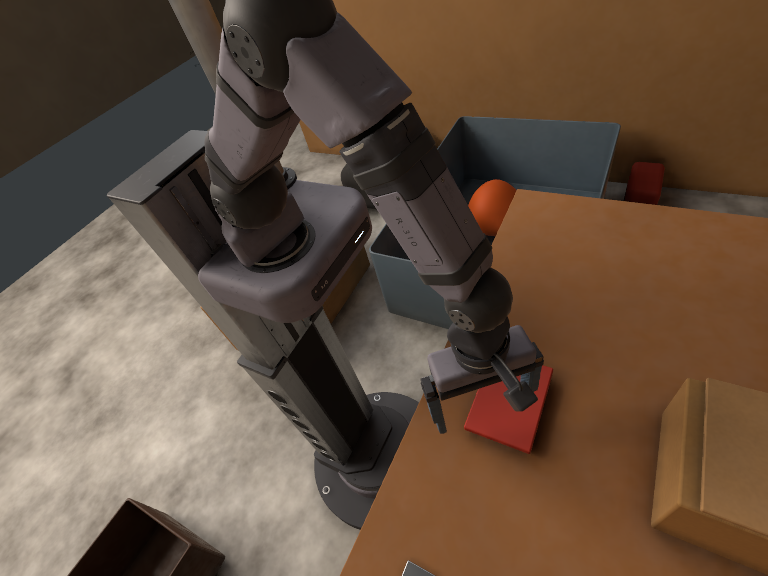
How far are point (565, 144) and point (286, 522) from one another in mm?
2081

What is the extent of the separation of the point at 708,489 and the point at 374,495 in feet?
3.480

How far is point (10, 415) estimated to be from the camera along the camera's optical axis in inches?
78.86

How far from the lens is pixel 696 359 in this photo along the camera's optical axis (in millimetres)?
711

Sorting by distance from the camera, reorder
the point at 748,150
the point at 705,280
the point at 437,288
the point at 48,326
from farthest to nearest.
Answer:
1. the point at 48,326
2. the point at 748,150
3. the point at 705,280
4. the point at 437,288

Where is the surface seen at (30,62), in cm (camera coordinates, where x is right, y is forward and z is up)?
(-345.6, 402.9, 220.4)

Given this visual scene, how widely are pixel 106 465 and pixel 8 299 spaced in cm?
170.2

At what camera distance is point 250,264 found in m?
0.644

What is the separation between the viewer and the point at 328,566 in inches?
51.86

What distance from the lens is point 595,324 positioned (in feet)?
2.604

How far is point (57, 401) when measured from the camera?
6.565 ft

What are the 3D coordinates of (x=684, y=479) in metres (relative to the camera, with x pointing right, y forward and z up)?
(0.364, 0.499, -0.232)

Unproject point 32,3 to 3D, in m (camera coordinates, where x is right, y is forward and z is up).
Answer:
(-3.365, 3.945, 2.724)

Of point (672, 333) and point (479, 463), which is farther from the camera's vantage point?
point (672, 333)

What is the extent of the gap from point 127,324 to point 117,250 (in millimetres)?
778

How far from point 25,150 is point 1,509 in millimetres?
3936

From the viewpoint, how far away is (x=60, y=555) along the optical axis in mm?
1511

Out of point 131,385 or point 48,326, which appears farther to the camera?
point 48,326

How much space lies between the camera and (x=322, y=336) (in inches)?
41.96

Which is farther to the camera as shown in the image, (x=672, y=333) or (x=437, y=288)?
(x=672, y=333)

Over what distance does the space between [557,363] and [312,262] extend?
1.575 feet

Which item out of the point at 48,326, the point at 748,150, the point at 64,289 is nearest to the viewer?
the point at 748,150

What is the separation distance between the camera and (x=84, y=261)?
9.062ft
